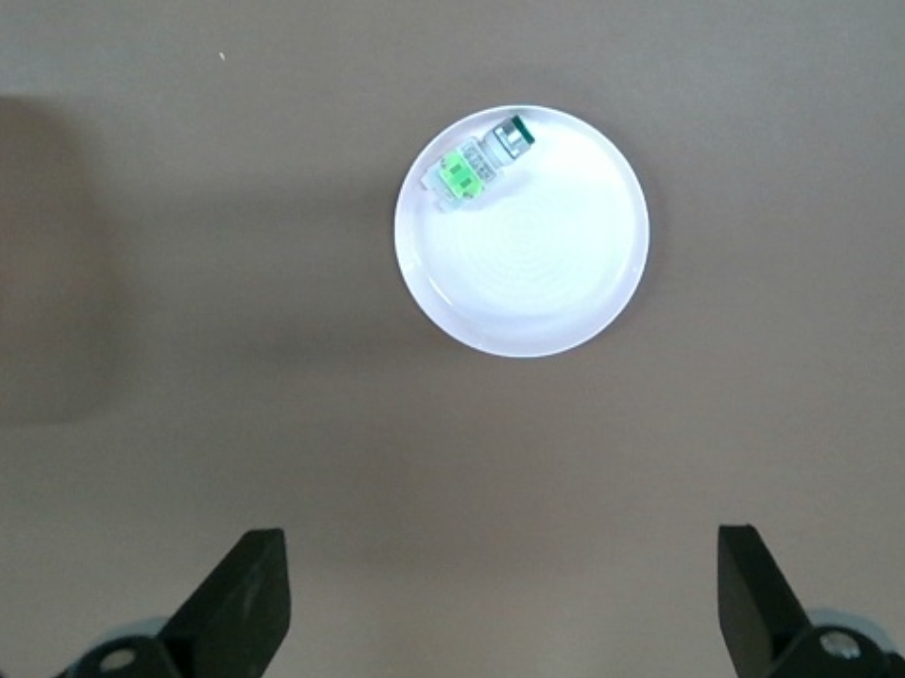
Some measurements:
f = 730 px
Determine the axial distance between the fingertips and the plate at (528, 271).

0.382 meters

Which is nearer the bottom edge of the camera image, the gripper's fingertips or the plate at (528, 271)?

the gripper's fingertips

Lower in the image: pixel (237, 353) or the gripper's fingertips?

the gripper's fingertips

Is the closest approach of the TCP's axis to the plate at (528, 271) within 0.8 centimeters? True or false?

false

